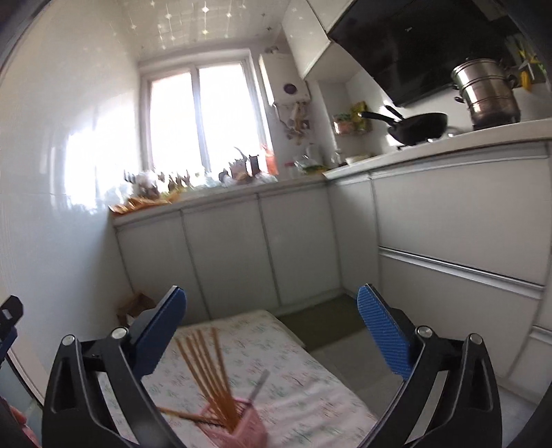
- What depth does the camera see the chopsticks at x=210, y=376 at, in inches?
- Approximately 9.8 in.
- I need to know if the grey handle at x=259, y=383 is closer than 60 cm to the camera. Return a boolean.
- true
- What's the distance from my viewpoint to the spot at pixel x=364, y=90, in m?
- The camera is 1.229 m from the spot at pixel x=364, y=90.
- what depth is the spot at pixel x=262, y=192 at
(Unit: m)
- Approximately 1.075 m.
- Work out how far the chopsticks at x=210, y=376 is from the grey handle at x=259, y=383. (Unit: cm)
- 18.4 cm or so.
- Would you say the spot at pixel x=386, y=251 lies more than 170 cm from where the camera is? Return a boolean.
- false
